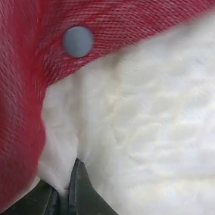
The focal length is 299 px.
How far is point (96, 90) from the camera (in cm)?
12.8
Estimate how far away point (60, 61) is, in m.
0.117
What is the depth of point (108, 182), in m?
0.137
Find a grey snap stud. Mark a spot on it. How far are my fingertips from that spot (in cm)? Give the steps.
Where the fingertips would meet: at (68, 168), depth ≈ 14.9 cm
Grey snap stud: at (78, 41), depth ≈ 11.4 cm
Ahead = object depth - fingertip depth = 11.4 - 14.9 = -3.5 cm
Right of the fingertips ≈ 0.5 cm
Down from the fingertips ≈ -5.3 cm
Distance = √(ahead² + right² + down²) = √((-3.5)² + 0.5² + (-5.3)²) = 6.4 cm
